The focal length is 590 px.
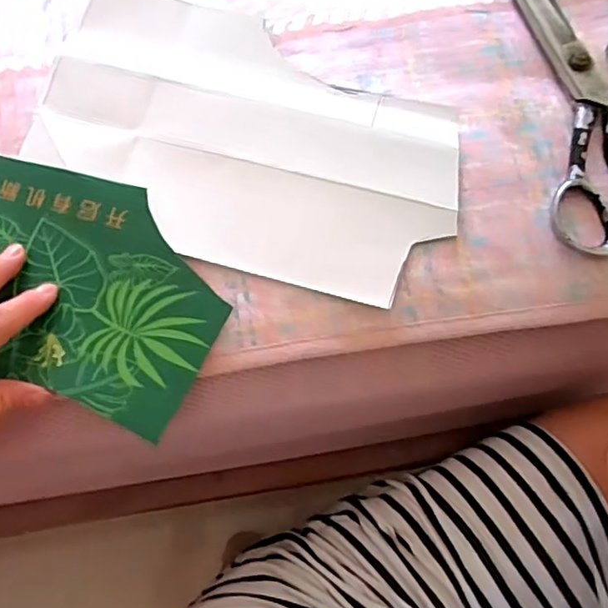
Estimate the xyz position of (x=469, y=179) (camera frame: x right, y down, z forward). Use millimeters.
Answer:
(104, -78, 387)

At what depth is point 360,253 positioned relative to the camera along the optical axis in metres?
0.368

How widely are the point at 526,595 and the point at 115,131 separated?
1.321ft

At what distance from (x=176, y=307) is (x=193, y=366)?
0.039 m

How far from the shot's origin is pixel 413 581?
38.1 cm

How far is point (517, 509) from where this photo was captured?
38.4 cm

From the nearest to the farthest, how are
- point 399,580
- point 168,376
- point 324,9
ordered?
point 168,376, point 399,580, point 324,9

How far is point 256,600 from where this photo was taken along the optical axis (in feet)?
1.348

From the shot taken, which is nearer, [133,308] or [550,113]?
[133,308]

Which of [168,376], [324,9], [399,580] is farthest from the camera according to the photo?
[324,9]

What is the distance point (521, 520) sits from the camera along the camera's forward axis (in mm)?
381

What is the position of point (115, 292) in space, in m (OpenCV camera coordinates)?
(-0.116, -0.007, 0.362)

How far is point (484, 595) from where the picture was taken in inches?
14.76

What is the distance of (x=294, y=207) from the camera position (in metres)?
0.383

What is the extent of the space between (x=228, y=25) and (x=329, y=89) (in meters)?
0.088

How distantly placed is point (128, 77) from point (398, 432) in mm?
337

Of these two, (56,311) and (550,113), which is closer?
(56,311)

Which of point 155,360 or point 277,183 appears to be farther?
point 277,183

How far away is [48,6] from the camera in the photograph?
1.436 feet

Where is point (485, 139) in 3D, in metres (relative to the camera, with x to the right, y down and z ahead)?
(0.118, -0.106, 0.398)

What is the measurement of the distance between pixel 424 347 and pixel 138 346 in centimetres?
17.4

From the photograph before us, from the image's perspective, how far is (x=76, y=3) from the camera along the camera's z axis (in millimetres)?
437

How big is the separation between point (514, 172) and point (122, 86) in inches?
10.45
